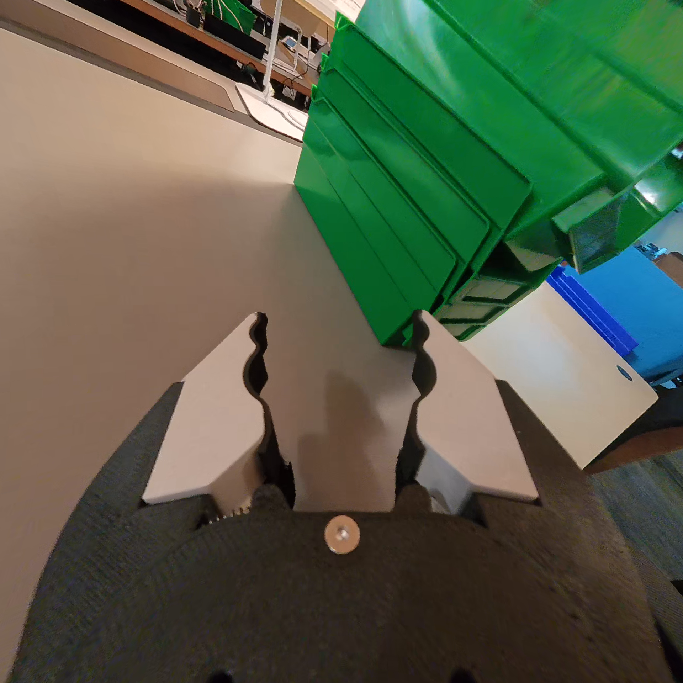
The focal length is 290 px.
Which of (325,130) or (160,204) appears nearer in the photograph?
(160,204)

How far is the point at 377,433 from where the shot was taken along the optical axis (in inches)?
7.85

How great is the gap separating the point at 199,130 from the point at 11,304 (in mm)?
313

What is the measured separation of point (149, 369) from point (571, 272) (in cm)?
112.5

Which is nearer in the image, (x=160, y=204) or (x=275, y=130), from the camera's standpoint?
(x=160, y=204)

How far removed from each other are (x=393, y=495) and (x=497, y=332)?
0.983ft

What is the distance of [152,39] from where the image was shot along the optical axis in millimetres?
1200

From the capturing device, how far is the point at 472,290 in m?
0.203

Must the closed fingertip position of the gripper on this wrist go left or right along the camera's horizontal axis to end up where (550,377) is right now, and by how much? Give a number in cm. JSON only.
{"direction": "right", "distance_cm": 27.9}

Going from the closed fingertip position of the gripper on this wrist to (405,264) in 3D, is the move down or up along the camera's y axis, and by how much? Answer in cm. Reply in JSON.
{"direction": "up", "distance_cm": 4.5}

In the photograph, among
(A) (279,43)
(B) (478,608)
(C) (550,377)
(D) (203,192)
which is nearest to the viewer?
(B) (478,608)

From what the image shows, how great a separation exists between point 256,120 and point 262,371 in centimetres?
50.2

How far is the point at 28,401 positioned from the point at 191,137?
1.081ft

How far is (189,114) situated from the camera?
36.1cm

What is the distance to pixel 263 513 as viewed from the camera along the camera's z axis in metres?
0.054

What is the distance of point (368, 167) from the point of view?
9.84 inches

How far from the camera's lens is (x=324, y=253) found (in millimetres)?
309

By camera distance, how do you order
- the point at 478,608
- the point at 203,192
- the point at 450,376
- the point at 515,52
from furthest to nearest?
the point at 203,192
the point at 515,52
the point at 450,376
the point at 478,608

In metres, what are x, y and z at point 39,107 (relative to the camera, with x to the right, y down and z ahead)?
(-0.252, -0.195, 0.239)

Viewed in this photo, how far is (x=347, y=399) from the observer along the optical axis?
206 mm

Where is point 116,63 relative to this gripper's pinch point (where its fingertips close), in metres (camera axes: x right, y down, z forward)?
(-0.275, -0.324, 0.198)

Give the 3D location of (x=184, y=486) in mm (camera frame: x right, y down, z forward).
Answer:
(-34, 31, 62)

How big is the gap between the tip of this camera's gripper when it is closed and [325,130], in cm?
25.0

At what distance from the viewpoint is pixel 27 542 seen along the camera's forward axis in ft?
0.333

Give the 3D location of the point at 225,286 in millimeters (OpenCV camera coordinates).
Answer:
(-88, -42, 216)

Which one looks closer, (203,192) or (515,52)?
(515,52)
